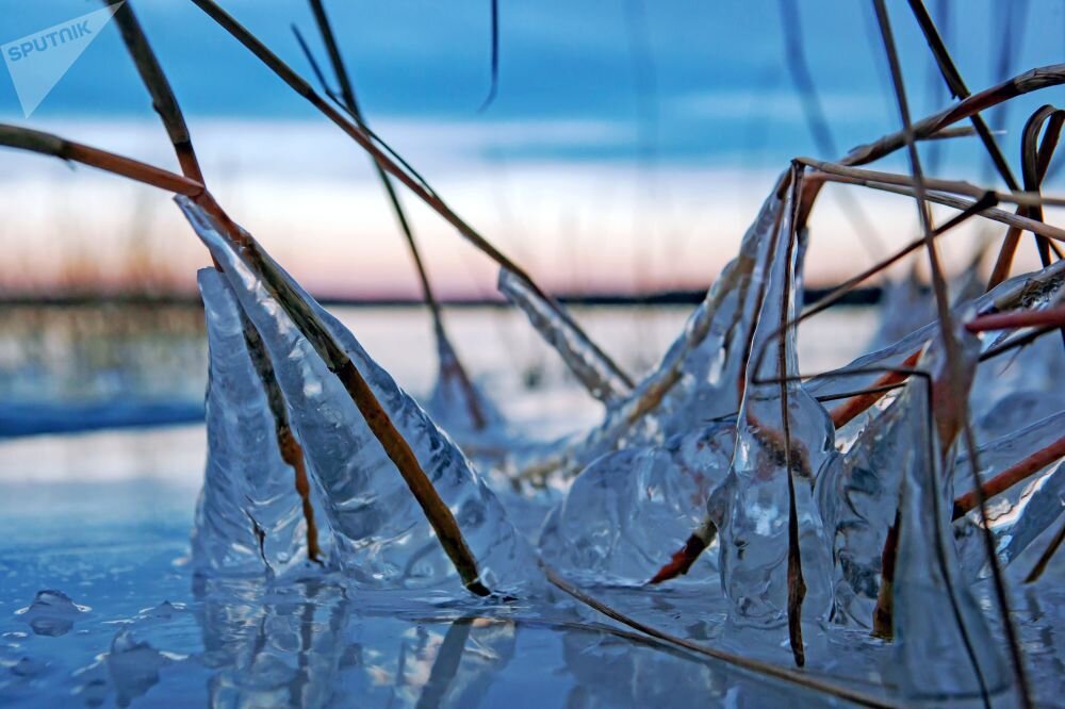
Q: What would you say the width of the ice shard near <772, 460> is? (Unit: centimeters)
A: 3.3 cm
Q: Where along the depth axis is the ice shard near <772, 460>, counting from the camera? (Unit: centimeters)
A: 52.5 cm
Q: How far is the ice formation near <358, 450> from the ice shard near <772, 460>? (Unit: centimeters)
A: 15.0 cm
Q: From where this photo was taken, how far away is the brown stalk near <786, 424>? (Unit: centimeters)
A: 49.2 cm
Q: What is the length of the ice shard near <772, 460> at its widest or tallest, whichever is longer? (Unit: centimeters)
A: 15.5 cm
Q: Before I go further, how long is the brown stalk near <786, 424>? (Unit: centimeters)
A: 16.6 cm
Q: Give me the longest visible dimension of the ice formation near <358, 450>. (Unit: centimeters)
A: 19.0 cm
